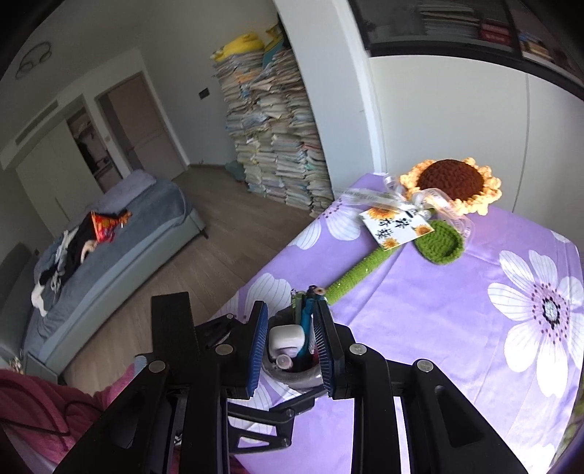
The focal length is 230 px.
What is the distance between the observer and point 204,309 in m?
1.049

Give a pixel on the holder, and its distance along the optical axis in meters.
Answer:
[292,376], 0.155 meters

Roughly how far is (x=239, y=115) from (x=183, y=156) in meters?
2.588

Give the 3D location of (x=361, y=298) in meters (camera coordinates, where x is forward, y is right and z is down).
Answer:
(0.293, 0.097, 0.067)

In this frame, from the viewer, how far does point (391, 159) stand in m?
0.736

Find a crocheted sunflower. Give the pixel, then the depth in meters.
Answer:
[452, 182], 0.302 meters

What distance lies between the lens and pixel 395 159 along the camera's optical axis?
720 millimetres

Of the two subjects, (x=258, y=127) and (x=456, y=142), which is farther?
(x=258, y=127)

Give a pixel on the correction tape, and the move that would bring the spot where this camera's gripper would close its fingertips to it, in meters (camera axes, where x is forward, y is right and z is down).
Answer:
(287, 337), offset (0.011, -0.003, 0.021)

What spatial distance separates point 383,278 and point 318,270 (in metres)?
0.102

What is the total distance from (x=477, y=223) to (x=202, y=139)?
295.2cm

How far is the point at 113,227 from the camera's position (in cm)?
113.0

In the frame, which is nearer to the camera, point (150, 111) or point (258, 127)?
point (258, 127)

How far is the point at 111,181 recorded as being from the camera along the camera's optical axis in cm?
293.1

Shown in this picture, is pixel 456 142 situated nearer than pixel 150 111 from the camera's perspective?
Yes

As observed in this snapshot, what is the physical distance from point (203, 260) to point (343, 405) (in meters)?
1.292

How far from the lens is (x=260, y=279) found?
1.214 feet

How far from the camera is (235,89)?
1.066 m

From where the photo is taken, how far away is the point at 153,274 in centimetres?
139.9

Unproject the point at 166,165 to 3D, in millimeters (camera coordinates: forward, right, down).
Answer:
(3178, -2083, -1401)
